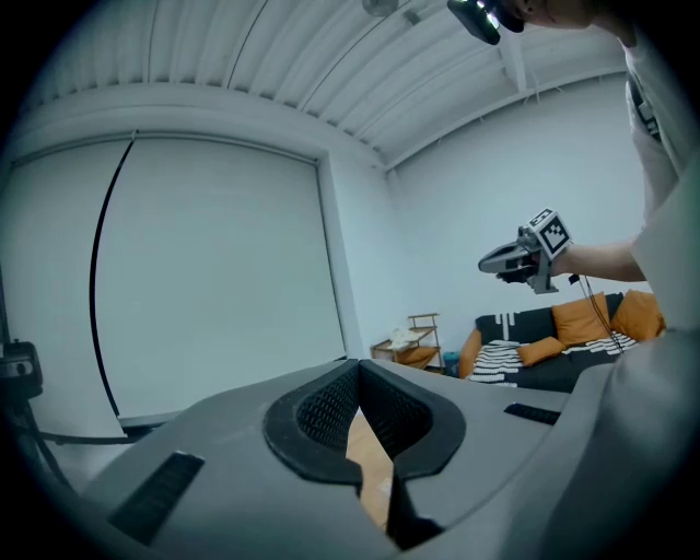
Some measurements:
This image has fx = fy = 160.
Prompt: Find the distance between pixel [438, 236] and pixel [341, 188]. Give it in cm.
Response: I get 117.5 centimetres.

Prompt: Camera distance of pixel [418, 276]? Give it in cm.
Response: The depth is 195.1 centimetres.

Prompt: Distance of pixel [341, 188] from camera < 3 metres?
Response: yes

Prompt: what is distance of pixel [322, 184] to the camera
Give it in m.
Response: It's roughly 1.475 metres from the lens.

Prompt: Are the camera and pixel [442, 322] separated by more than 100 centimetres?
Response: yes

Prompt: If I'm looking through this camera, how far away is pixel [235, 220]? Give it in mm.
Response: Approximately 963 millimetres.

